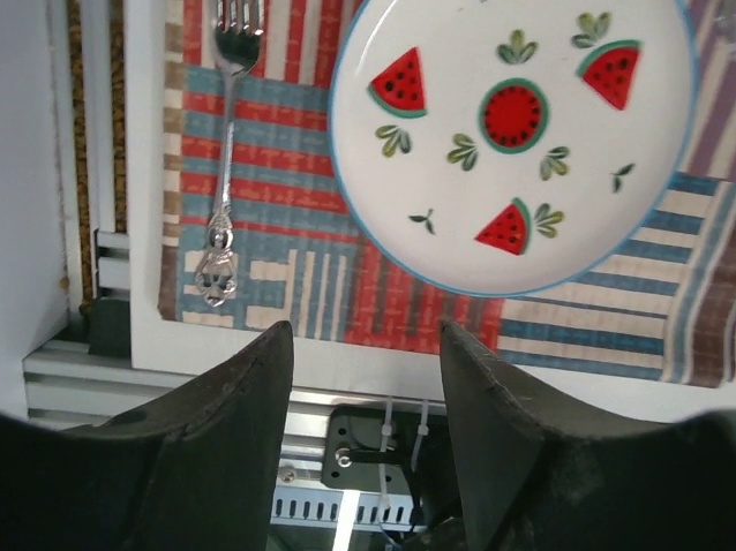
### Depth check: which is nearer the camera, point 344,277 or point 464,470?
point 464,470

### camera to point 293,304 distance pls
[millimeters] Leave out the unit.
295

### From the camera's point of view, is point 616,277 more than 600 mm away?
no

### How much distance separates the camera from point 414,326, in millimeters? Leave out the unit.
305

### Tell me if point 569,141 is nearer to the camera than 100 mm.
no

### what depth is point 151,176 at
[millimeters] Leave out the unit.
270

